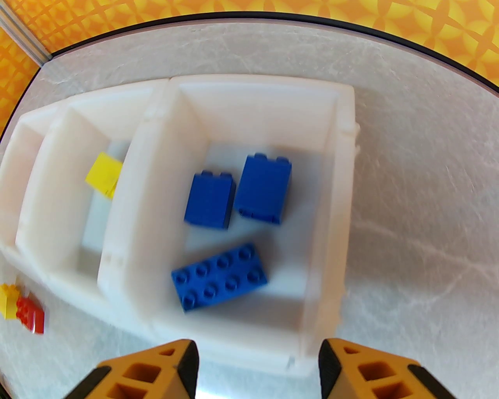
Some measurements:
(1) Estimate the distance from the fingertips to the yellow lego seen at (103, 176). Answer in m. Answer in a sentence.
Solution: The gap is 0.189 m.
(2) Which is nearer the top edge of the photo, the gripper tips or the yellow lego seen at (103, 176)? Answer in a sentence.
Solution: The yellow lego seen at (103, 176) is nearer the top of the photo than the gripper tips.
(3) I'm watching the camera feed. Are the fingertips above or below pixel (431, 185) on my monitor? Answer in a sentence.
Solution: The fingertips appear below pixel (431, 185) in the picture.
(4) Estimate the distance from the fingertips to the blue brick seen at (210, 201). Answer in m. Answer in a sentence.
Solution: The gap is 0.122 m.
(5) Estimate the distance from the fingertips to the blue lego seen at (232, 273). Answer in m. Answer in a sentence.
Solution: The gap is 0.085 m.
